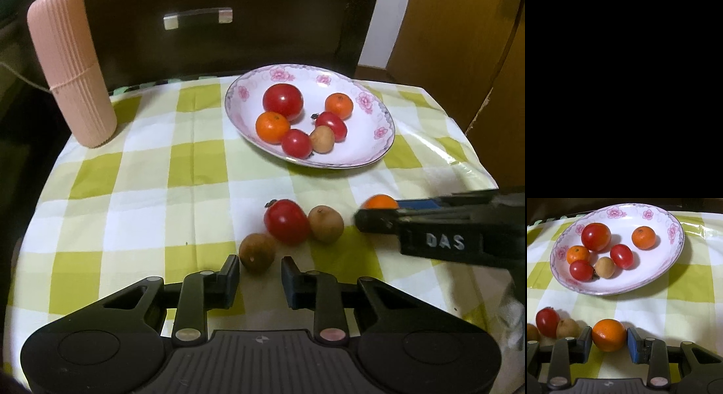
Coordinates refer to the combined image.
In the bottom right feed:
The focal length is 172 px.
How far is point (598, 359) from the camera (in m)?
0.167
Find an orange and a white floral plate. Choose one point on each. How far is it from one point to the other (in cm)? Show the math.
Orange: at (608, 335), depth: about 13.1 cm
White floral plate: at (675, 228), depth: about 20.2 cm
Gap across the image: about 14.6 cm
Depth gap = 20.2 - 13.1 = 7.1 cm
Total distance = sqrt(gap across the image^2 + depth gap^2) = sqrt(14.6^2 + 7.1^2) = 16.2 cm
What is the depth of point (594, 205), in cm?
35.0
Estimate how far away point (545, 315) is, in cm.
18.4
